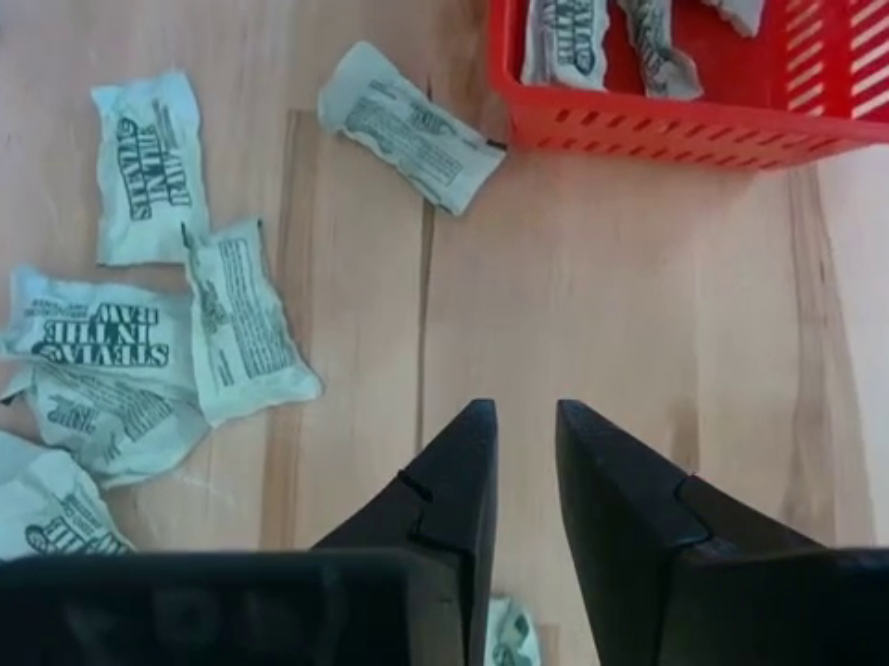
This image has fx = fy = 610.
am i left of the sachet located at (102,348)
No.

How much more forward travel do the fingers need to be level with the sachet located at (102,348)? Answer in a sentence.
Depth-wise, along the approach, the sachet located at (102,348) lies in front of the fingers by 5.5 cm.

